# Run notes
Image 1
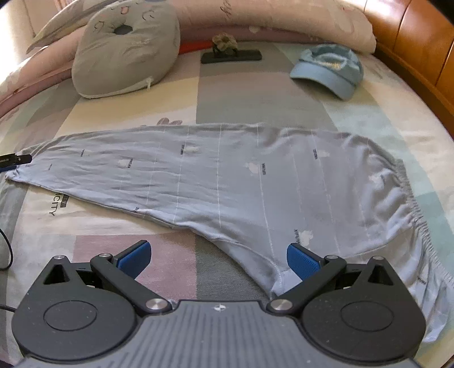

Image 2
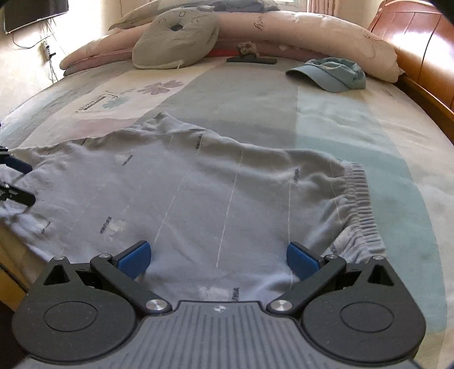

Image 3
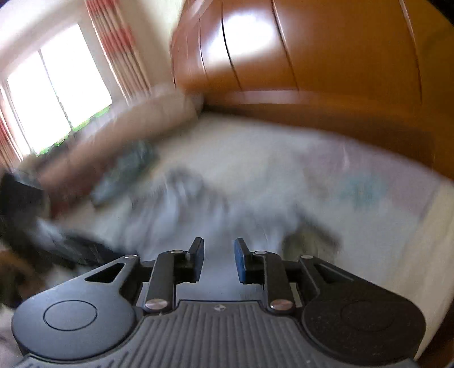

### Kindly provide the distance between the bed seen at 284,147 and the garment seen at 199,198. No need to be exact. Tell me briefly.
approx 18 centimeters

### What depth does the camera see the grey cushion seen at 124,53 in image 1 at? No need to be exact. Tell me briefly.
38 centimeters.

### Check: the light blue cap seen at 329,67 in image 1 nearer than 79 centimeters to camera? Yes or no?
yes

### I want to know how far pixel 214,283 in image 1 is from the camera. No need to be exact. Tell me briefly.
It's about 20 centimeters away.

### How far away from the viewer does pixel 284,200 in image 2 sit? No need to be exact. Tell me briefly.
Estimated at 18 centimeters.

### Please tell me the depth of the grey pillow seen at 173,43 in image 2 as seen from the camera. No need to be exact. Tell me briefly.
The grey pillow seen at 173,43 in image 2 sits about 55 centimeters away.

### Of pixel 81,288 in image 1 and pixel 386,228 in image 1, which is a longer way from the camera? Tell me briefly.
Farther: pixel 386,228 in image 1

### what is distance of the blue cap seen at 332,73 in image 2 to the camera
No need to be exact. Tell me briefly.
Approximately 41 centimeters.

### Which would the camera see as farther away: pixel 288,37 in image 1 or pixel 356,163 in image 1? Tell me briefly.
Farther: pixel 288,37 in image 1

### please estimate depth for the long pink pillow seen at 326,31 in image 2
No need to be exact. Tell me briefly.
53 centimeters from the camera.

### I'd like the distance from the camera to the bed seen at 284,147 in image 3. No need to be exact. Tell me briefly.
36 centimeters from the camera.

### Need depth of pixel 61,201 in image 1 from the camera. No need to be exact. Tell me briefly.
I'd estimate 27 centimeters.

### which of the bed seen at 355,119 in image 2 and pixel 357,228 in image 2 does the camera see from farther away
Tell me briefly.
The more distant is the bed seen at 355,119 in image 2.

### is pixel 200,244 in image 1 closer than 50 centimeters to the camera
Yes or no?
yes

